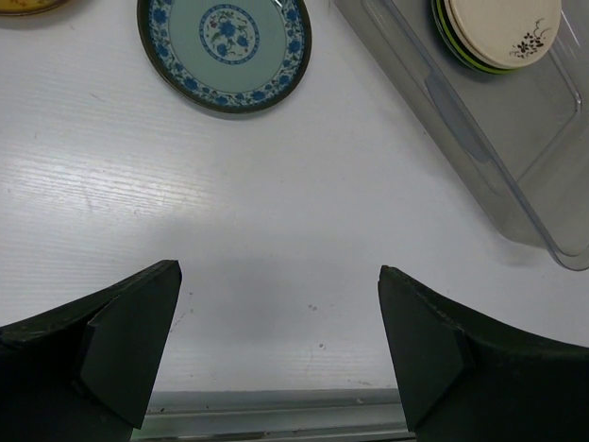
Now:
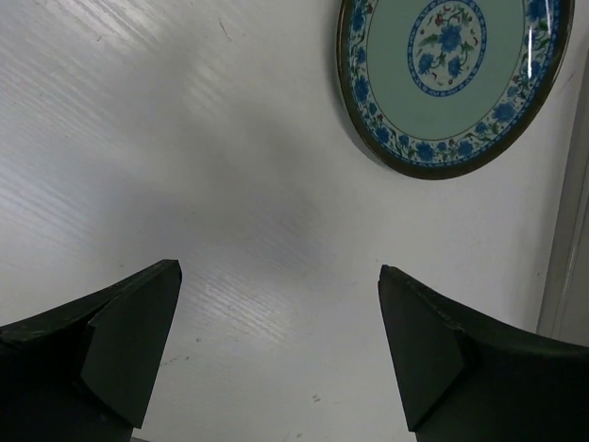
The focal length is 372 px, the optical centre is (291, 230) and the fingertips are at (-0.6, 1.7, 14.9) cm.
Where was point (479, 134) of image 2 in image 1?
[287, 67]
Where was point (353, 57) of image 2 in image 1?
[173, 69]
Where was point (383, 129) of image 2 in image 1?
[221, 97]
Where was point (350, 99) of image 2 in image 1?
[186, 91]
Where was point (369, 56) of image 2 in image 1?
[184, 64]
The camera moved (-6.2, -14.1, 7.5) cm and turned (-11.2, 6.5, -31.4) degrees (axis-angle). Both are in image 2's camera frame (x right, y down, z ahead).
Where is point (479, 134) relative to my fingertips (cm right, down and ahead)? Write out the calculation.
In image 1: (287, 67)
Lens distortion: small
Corrected for the turn = (287, 67) rotated by (11.2, -6.5, 31.4) degrees = (360, -11)
Parallax in y = -11 - 134 = -145 px
Pixels from centre = -11 - 230 = -241 px
Depth = (focal length * move down - pixels from centre * move ahead) / parallax = (372 * (-14.1) - (-241) * 7.5) / (-145) = (-5245.2 - (-1807.5)) / (-145) = -3437.7 / (-145) = 23.7 cm
Right of the camera = (x - centre x) * depth / focal length = (479 - 291) * 23.7 / 372 = 12.0 cm
Down from the camera = (y - centre y) * depth / focal length = (134 - 230) * 23.7 / 372 = -6.1 cm
Offset = (right, down, depth) - fingertips = (12.0, -6.1, 23.7) - (-0.6, 1.7, 14.9) = (12.6, -7.8, 8.8) cm
Between the fingers? no
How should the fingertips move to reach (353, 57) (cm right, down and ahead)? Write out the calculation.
In image 1: (173, 69)
Lens distortion: small
Corrected for the turn = (173, 69) rotated by (11.2, -6.5, 31.4) degrees = (250, -89)
Parallax in y = -89 - 57 = -146 px
Pixels from centre = -89 - 230 = -319 px
Depth = (focal length * move down - pixels from centre * move ahead) / parallax = (372 * (-14.1) - (-319) * 7.5) / (-146) = (-5245.2 - (-2392.5)) / (-146) = -2852.7 / (-146) = 19.5 cm
Right of the camera = (x - centre x) * depth / focal length = (353 - 291) * 19.5 / 372 = 3.2 cm
Down from the camera = (y - centre y) * depth / focal length = (57 - 230) * 19.5 / 372 = -9.1 cm
Offset = (right, down, depth) - fingertips = (3.2, -9.1, 19.5) - (-0.6, 1.7, 14.9) = (3.8, -10.8, 4.6) cm
Between the fingers? no
